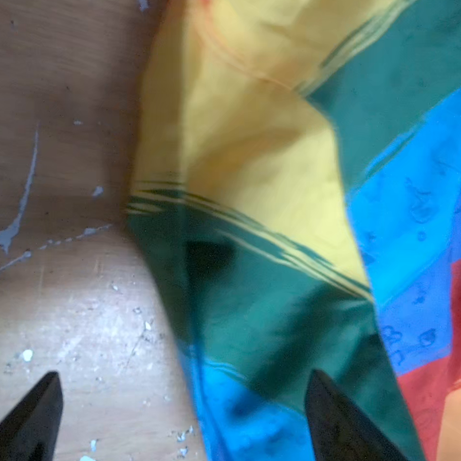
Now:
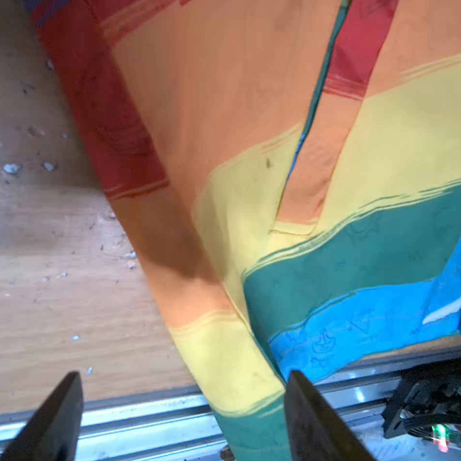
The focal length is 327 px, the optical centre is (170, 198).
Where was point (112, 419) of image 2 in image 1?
out of view
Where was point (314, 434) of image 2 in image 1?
on the gripper
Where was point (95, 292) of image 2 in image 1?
out of view
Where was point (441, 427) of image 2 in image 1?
out of view
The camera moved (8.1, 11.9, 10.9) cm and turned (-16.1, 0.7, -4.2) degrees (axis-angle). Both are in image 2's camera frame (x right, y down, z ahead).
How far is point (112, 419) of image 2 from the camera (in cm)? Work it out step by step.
Match in image 1: out of view, so can't triangulate
Estimated depth ≈ 18.2 cm
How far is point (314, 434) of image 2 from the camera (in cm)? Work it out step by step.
Match in image 1: it moves with the camera, so can't triangulate
Estimated depth ≈ 6.9 cm
